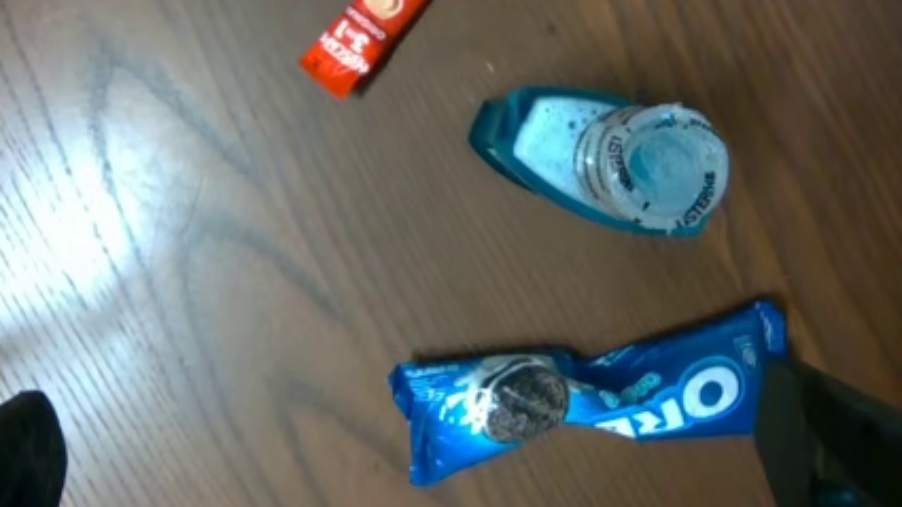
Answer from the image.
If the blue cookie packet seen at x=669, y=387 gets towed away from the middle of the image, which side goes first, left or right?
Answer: right
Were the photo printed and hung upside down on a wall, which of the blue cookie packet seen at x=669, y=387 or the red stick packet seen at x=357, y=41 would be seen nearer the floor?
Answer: the red stick packet
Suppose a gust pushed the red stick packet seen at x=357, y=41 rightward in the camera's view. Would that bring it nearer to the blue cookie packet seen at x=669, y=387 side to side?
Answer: yes
